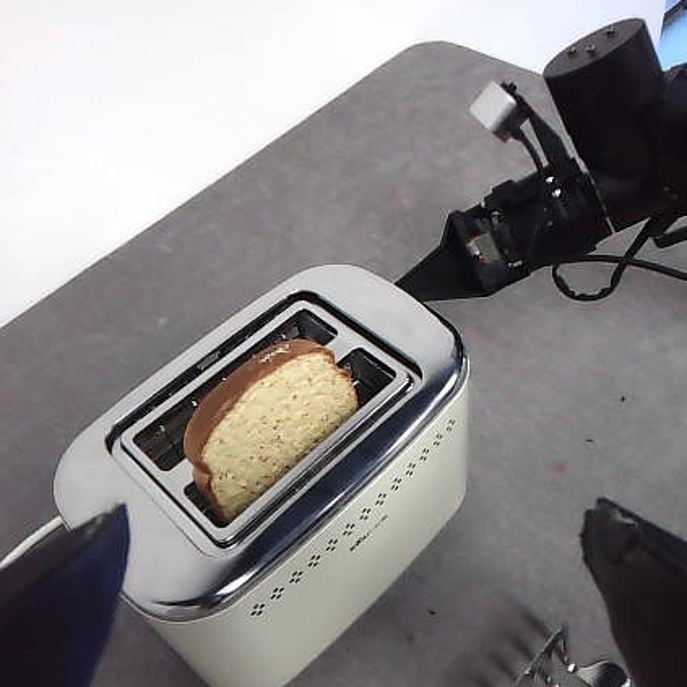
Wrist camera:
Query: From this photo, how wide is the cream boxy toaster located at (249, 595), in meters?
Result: ~0.247 meters
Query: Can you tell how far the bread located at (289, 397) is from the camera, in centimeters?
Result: ~41.4 centimeters
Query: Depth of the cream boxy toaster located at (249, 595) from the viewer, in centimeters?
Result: ~38.9 centimeters
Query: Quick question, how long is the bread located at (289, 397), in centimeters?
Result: ~10.4 centimeters
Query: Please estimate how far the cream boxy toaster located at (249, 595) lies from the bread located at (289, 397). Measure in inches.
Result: ~4.3 inches
